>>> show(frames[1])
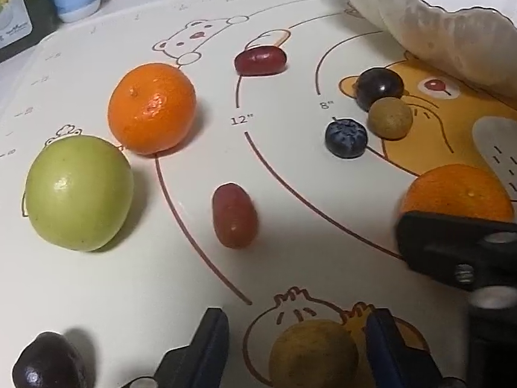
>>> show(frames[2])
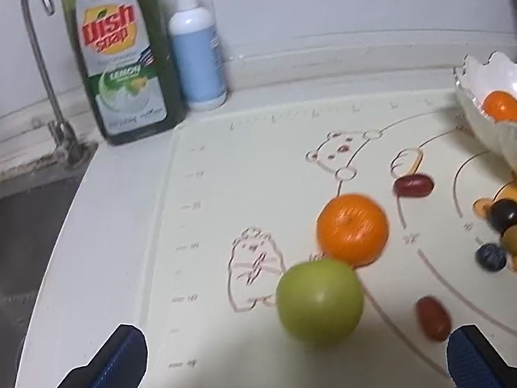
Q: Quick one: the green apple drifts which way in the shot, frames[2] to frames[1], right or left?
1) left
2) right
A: 1
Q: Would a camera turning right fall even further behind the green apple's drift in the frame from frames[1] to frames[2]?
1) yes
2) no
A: 2
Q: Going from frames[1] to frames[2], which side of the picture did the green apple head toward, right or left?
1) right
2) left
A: 1
